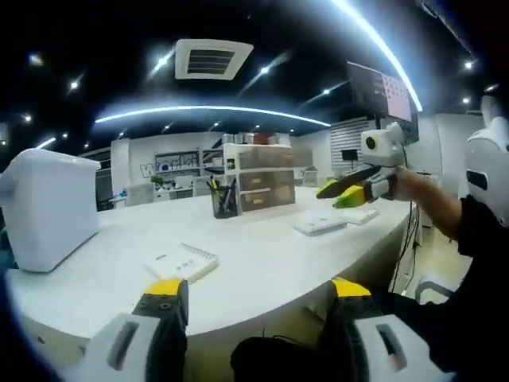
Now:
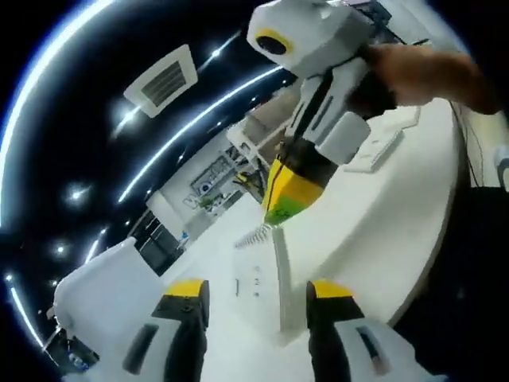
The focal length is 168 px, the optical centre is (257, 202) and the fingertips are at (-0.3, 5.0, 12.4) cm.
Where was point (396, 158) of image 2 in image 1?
[330, 236]
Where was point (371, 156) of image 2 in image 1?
[313, 226]
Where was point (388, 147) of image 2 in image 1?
[328, 227]
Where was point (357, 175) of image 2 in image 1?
[297, 232]
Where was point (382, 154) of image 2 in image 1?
[321, 229]
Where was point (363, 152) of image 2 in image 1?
[310, 221]
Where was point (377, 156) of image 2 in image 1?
[316, 228]
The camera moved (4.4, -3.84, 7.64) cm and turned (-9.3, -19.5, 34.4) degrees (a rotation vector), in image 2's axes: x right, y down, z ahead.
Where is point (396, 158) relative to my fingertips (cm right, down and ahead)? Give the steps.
In image 1: (330, 236)
Lens distortion: too large to triangulate
Estimated depth ≈ 17.0 cm
Right of the camera ≈ 19.5 cm
Down from the camera ≈ -6.1 cm
From the fingertips = (right, down, depth) - fingertips = (19.5, -6.1, 17.0) - (-0.3, 5.0, 12.4) = (19.8, -11.1, 4.6) cm
Would the fingertips close on that exact spot? no
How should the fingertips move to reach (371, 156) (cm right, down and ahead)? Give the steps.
In image 1: (313, 226)
Lens distortion: too large to triangulate
Estimated depth ≈ 21.0 cm
Right of the camera ≈ 17.7 cm
Down from the camera ≈ -7.1 cm
From the fingertips = (right, down, depth) - fingertips = (17.7, -7.1, 21.0) - (-0.3, 5.0, 12.4) = (18.0, -12.1, 8.6) cm
Would the fingertips close on that exact spot? no
